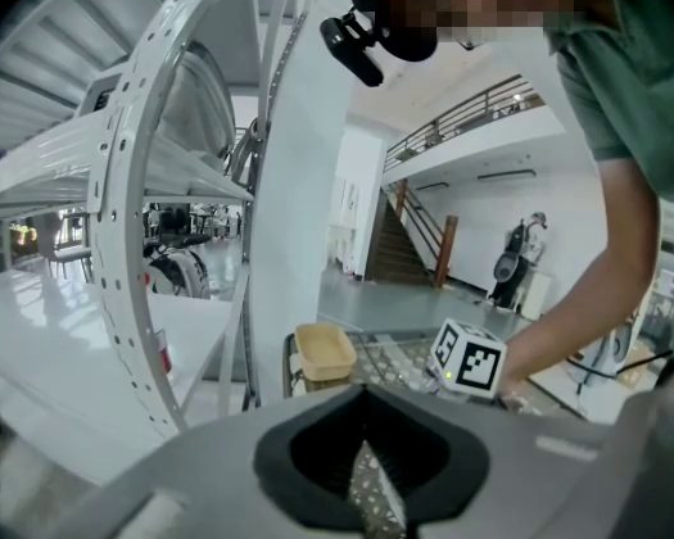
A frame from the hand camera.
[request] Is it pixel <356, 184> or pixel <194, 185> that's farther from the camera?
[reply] pixel <356, 184>
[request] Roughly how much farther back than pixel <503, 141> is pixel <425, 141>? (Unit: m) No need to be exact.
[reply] 2.3 m
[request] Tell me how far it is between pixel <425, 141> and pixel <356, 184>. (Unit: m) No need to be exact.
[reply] 2.8 m
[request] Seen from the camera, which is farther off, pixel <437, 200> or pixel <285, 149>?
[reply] pixel <437, 200>
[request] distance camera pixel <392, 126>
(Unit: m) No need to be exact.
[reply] 5.3 m
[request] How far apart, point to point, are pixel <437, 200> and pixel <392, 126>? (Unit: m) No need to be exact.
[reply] 2.9 m
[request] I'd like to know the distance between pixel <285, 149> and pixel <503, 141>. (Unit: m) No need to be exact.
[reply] 3.3 m
